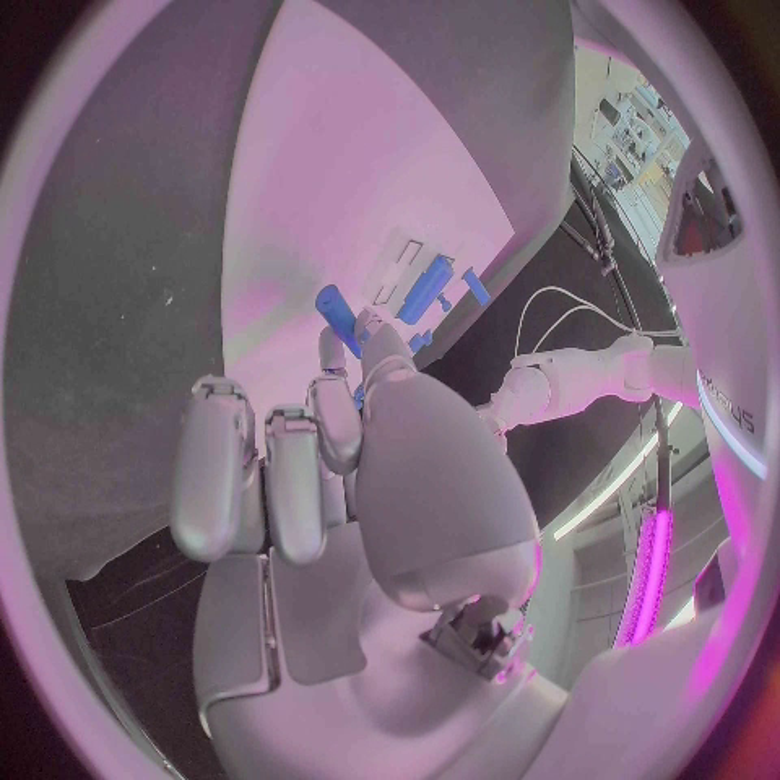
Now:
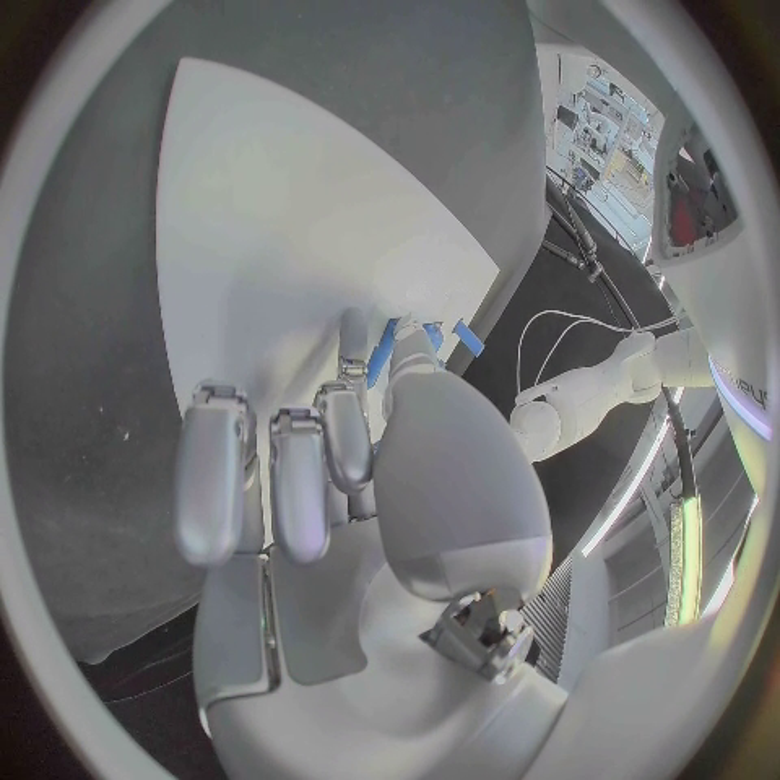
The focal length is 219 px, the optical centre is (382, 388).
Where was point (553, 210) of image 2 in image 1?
[577, 194]
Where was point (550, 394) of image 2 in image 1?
[544, 364]
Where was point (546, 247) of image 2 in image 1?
[565, 229]
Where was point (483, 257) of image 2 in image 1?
[501, 216]
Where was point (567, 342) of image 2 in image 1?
[570, 322]
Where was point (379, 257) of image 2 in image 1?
[413, 188]
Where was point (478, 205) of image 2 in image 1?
[502, 167]
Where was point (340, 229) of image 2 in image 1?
[388, 157]
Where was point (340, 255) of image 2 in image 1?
[384, 178]
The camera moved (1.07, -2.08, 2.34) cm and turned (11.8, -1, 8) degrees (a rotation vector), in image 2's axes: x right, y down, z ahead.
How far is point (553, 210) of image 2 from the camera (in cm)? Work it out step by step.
Same point in image 1: (577, 194)
Lens distortion: too large to triangulate
Depth by eye ≈ 47.6 cm
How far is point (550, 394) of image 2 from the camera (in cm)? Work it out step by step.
Same point in image 1: (544, 364)
Lens distortion: too large to triangulate
Depth by eye ≈ 33.3 cm
